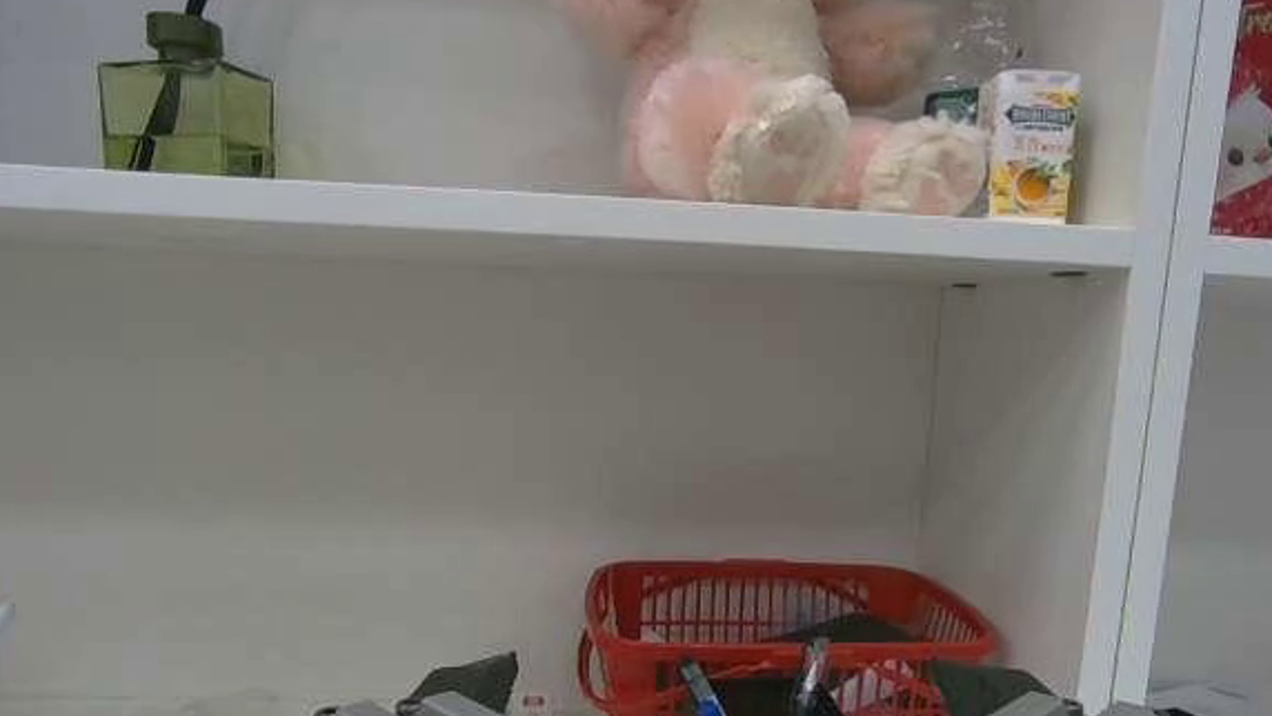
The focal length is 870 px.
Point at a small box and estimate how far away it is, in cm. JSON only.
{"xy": [1030, 107], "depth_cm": 43.6}
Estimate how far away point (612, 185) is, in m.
0.61
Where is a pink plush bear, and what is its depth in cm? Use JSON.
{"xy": [748, 41], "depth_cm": 47.0}
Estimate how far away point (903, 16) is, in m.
0.51
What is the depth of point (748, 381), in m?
0.64
